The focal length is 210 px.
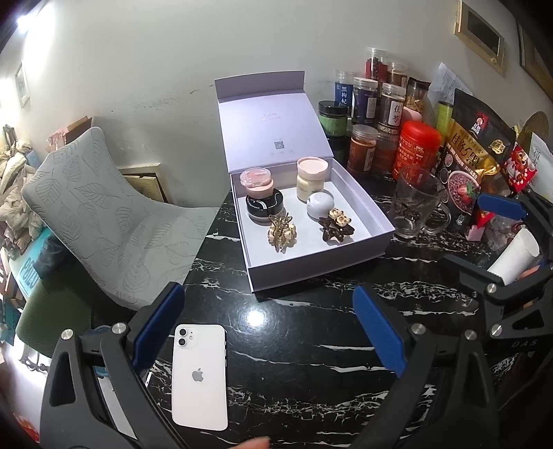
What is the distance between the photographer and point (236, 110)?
1.471ft

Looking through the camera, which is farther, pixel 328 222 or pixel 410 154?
pixel 410 154

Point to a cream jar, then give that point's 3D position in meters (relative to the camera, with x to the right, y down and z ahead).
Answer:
(311,180), at (0.076, -0.075, 0.380)

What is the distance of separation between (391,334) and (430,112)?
63.9 cm

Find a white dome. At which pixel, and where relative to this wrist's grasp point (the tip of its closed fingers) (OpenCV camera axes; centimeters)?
(320, 204), offset (8.8, -6.3, 23.1)

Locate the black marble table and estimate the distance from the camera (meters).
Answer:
(311, 363), 0.213 meters

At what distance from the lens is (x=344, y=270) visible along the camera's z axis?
0.306m

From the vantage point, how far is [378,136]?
42.5 centimetres

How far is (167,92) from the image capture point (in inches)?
22.58

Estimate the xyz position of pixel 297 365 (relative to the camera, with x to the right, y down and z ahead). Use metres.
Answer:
(0.033, 0.175, 0.213)

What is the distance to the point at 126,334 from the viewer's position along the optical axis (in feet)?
0.202

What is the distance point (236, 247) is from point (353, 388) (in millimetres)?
281

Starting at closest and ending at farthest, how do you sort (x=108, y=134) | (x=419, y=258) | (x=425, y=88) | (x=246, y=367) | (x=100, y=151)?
(x=246, y=367), (x=419, y=258), (x=425, y=88), (x=100, y=151), (x=108, y=134)

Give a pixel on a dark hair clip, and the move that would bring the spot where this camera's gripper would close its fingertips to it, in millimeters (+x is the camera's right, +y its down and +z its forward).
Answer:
(337,226), offset (108, -26, 198)

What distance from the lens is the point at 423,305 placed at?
243 mm

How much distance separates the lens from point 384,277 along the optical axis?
289 mm

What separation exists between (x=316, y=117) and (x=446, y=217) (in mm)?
391

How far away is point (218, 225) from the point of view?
1.282ft

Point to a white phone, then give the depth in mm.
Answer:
(199,376), 197 mm

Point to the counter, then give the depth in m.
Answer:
[311,345], 0.230 m

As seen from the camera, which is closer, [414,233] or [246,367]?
[246,367]

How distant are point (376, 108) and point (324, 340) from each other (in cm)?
48.7

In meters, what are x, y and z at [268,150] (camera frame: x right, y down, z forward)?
(-0.004, -0.146, 0.422)
